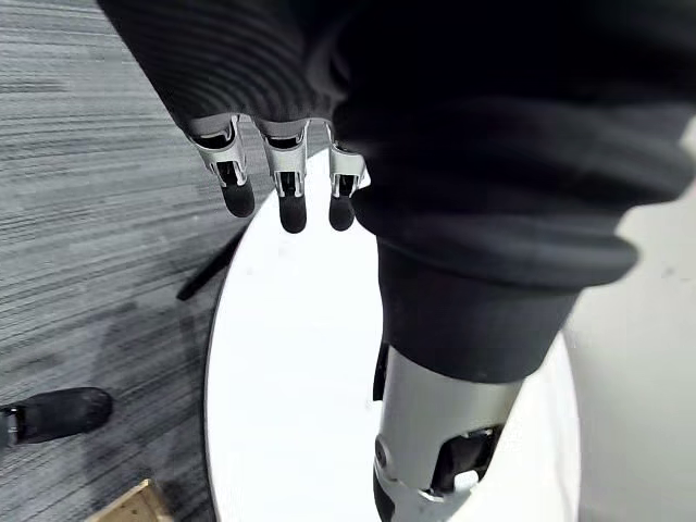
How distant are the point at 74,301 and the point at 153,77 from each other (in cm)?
62.7

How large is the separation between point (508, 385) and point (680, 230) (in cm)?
78.2

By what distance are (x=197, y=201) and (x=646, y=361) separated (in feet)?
3.099

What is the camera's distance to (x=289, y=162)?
0.159 metres

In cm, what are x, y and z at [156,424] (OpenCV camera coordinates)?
(-34.2, 26.0, 56.5)

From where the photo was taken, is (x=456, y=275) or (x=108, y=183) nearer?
(x=456, y=275)

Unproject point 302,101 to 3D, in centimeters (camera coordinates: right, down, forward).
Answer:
(-1.3, -4.0, 7.7)

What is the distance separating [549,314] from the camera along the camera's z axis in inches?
2.56

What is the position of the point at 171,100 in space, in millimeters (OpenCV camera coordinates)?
(-47, -44, 84)

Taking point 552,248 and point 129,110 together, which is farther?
point 129,110

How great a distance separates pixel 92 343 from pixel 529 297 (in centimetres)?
67.8

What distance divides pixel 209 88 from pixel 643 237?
82.3cm

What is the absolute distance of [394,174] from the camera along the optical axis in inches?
2.50

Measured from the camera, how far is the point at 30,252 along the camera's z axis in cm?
52.3

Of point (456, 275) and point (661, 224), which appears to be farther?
point (661, 224)

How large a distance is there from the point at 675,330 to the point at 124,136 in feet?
3.747

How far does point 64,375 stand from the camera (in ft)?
1.686

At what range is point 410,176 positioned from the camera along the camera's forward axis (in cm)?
6.0

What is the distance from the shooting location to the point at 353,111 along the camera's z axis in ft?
0.215

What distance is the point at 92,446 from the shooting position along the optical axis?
51.5 centimetres

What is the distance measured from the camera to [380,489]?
0.081m
